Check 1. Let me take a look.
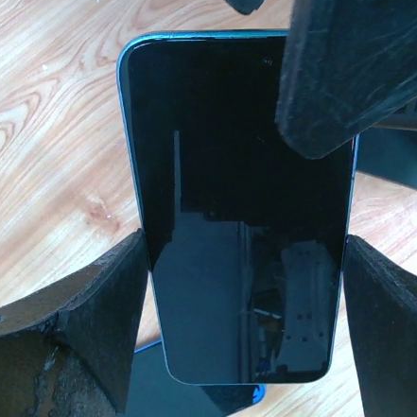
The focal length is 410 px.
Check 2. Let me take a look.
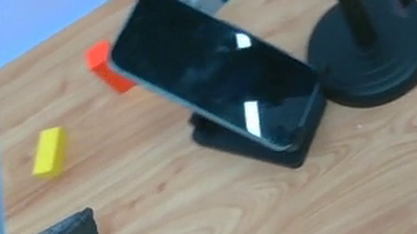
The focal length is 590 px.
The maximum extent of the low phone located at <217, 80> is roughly 0.147 m.
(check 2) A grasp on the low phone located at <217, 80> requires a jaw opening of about 0.072 m.
